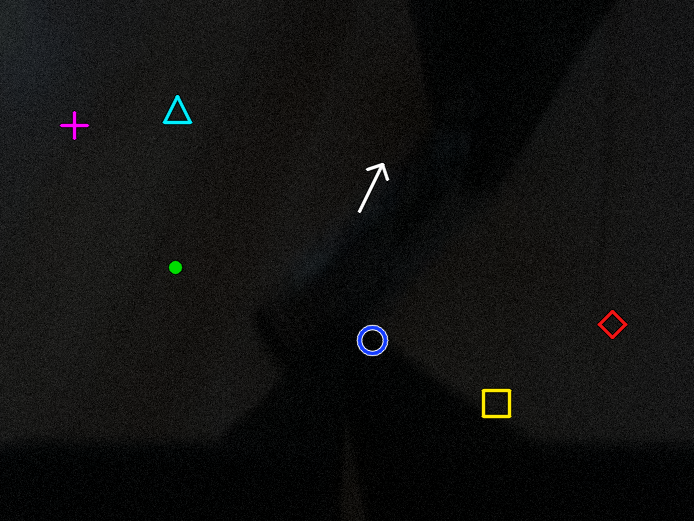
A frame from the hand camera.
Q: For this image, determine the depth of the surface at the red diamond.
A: Somewhere near 0.117 metres.
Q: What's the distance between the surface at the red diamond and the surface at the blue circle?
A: I'd say 0.062 metres.
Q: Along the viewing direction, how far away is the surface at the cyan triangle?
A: About 0.162 metres.
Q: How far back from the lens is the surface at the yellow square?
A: Somewhere near 0.110 metres.
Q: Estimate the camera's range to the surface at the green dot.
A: Looks like 0.132 metres.
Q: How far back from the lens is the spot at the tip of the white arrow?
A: That's 0.144 metres.
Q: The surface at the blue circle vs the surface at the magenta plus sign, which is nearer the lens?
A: Pretty sure it's the surface at the blue circle.
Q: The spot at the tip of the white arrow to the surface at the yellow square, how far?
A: About 0.075 metres apart.
